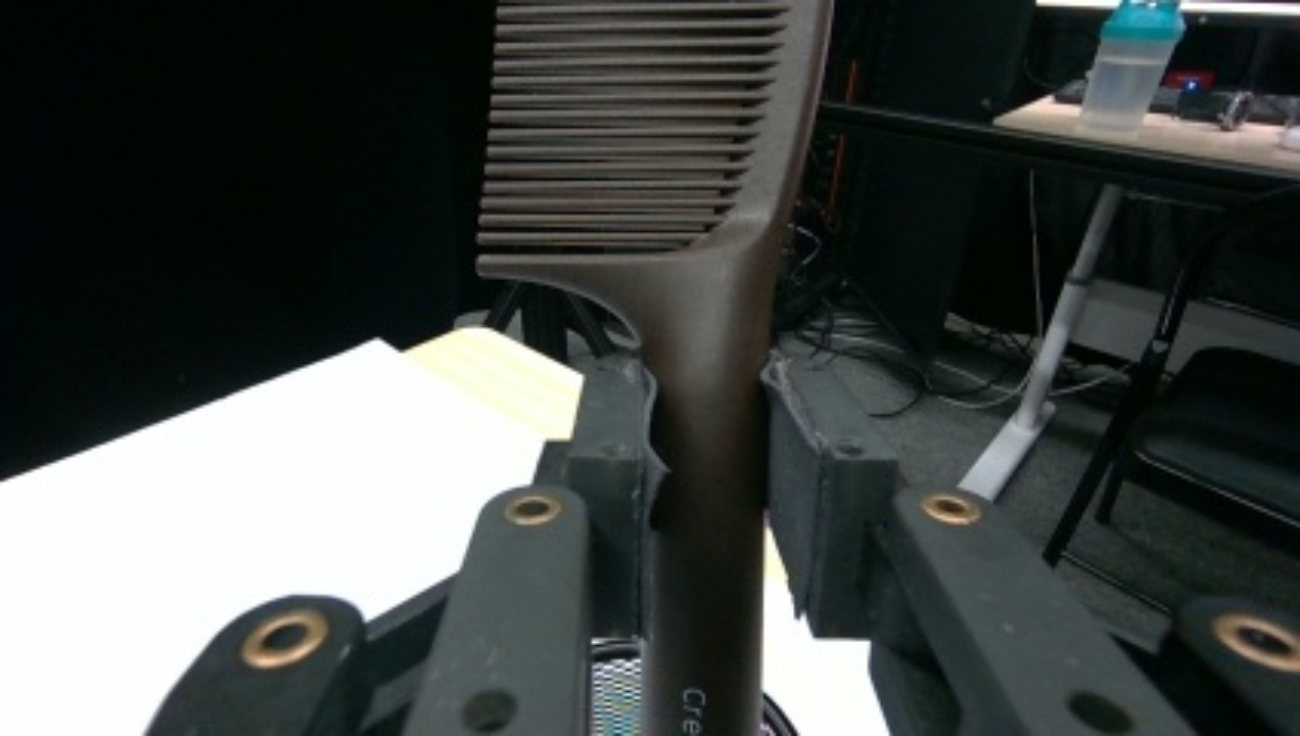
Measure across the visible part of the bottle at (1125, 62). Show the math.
Actual size ≈ 8.3 cm
Endpoints: (1099, 50), (1160, 78)
Size in pixels = √((1160 − 1099)² + (78 − 50)²) = 67 px
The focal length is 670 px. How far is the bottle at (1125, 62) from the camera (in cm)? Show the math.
Distance from the camera = focal length × actual size ÷ size in pixels = 670 × 8.3 ÷ 67 = 83.0 cm
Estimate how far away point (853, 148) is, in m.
1.759
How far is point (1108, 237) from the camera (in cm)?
124.8
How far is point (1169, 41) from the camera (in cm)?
83.5
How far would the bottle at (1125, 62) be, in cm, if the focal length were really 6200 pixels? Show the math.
Distance from the camera = focal length × actual size ÷ size in pixels = 6200 × 8.3 ÷ 67 = 768.1 cm
